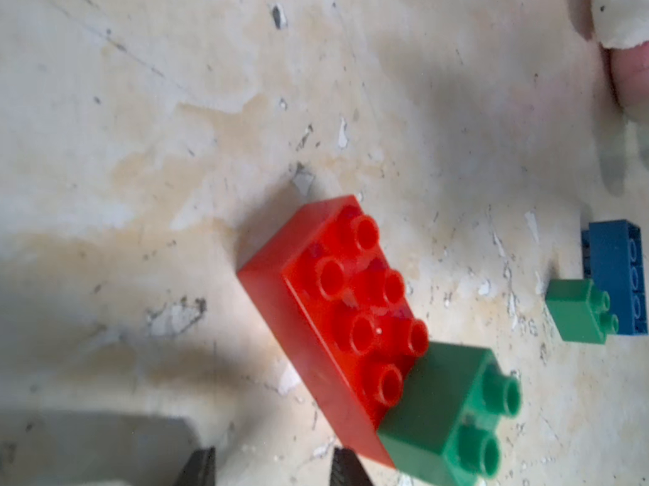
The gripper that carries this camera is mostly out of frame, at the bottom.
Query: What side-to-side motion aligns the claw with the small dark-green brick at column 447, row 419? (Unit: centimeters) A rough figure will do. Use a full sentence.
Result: Lining my fingers up with the small dark-green brick at column 447, row 419 takes a sideways move of 4 centimeters right.
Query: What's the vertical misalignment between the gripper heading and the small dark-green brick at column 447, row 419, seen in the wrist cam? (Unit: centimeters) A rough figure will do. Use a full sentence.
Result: According to the wrist camera, the small dark-green brick at column 447, row 419 sits relative to the claw's center line at 1 centimeter up.
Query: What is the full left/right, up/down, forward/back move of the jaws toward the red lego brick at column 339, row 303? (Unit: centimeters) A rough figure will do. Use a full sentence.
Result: The three-part move needed to put the fingertips on the red lego brick at column 339, row 303 is 1 centimeter right, 3 centimeters up and 2 centimeters forward.
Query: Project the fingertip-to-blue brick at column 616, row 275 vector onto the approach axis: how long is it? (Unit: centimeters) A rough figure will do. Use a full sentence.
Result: To be level with the blue brick at column 616, row 275, the gripper must still advance 14 centimeters.
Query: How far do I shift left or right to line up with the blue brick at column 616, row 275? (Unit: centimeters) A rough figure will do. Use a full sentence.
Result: Taken left-right from the claw, the blue brick at column 616, row 275 is located 19 centimeters right.
